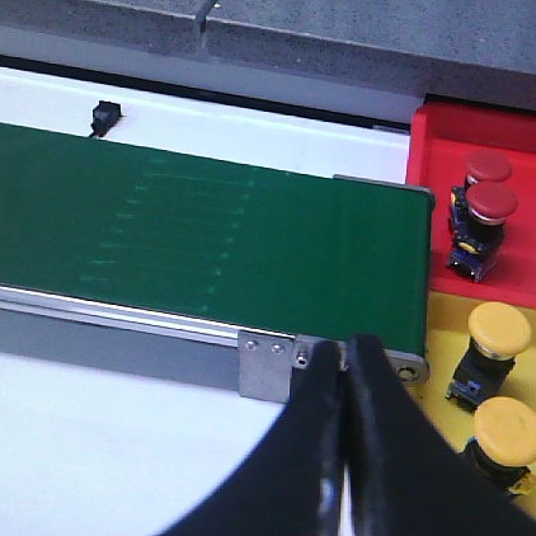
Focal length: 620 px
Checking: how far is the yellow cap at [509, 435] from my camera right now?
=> 12.9 inches.
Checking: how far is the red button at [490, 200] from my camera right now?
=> 18.2 inches.
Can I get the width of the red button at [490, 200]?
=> 1.4 inches.
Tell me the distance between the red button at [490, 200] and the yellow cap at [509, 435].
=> 7.3 inches.
